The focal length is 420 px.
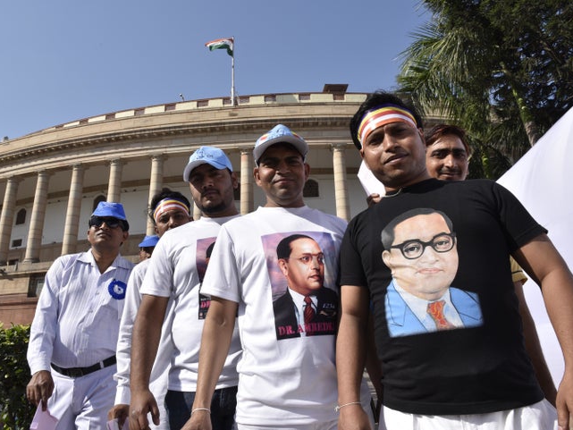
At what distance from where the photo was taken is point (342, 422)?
1.82 m

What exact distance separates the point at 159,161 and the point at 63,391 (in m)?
26.1

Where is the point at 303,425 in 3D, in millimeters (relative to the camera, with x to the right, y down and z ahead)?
(78, 978, 1940)

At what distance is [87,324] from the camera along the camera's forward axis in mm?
4139

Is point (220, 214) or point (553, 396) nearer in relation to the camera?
point (553, 396)

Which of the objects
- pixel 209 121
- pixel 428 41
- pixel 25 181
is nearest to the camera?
pixel 428 41

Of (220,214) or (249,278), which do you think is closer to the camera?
(249,278)

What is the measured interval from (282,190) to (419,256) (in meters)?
0.97

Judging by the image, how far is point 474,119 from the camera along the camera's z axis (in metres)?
14.3

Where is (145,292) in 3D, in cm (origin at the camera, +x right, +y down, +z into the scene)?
(-100, 55, 292)

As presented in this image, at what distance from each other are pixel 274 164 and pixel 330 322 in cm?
102

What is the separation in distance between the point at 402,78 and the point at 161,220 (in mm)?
11048

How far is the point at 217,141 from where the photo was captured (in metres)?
28.1

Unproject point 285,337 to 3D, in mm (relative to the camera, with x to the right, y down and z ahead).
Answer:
(-5, 615, 2100)

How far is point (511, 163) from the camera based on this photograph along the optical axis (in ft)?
51.9

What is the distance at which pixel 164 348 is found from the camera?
290 centimetres

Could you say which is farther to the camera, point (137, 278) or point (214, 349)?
point (137, 278)

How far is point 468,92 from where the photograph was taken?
13.4 meters

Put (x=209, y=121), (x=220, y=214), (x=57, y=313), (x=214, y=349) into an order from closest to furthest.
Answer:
(x=214, y=349) → (x=220, y=214) → (x=57, y=313) → (x=209, y=121)

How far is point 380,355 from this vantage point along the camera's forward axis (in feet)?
6.27

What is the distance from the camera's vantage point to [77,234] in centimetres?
2940

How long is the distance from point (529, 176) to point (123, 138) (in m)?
28.7

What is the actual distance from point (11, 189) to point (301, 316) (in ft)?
119
